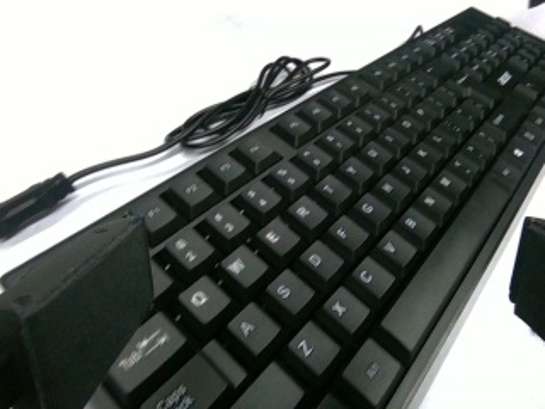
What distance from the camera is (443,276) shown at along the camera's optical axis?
5.89 inches

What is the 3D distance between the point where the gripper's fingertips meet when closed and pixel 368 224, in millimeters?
55

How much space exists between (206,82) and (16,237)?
143 millimetres

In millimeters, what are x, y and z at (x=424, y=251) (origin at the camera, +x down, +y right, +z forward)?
(21, 68, 160)

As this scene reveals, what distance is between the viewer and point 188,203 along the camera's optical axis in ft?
0.505

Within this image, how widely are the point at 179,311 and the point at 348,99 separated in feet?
0.494

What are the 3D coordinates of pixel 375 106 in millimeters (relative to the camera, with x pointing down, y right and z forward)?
(-58, 61, 215)

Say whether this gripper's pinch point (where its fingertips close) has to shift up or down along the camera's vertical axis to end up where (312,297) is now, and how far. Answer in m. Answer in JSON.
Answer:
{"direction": "down", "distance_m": 0.027}

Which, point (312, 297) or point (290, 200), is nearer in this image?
point (312, 297)

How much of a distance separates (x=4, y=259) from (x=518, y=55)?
0.377 m

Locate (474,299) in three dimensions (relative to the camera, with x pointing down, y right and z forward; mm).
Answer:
(43, 92, 161)

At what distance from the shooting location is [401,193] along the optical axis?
0.174 metres

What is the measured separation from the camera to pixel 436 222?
169 millimetres

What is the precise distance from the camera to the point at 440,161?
0.194 m

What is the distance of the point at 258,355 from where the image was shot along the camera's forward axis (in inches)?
4.75

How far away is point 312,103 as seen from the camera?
0.209 m

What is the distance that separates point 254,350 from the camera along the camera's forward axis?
0.122m

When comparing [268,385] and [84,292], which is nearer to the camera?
[84,292]

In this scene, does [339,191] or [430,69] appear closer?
[339,191]

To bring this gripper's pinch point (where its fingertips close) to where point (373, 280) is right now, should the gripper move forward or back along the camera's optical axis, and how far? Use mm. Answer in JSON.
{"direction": "forward", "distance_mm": 31}

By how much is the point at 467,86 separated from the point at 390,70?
0.185ft

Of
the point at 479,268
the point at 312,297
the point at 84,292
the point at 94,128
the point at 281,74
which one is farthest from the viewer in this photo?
the point at 281,74

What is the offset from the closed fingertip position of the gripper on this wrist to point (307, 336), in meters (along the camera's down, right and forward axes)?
(0.038, -0.005, 0.014)

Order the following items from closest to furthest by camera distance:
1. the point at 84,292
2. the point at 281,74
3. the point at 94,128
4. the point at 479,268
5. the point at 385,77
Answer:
the point at 84,292
the point at 479,268
the point at 94,128
the point at 385,77
the point at 281,74

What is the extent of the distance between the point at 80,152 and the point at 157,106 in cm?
5.3

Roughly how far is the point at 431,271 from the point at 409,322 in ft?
0.089

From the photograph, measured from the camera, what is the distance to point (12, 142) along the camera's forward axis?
0.637 feet
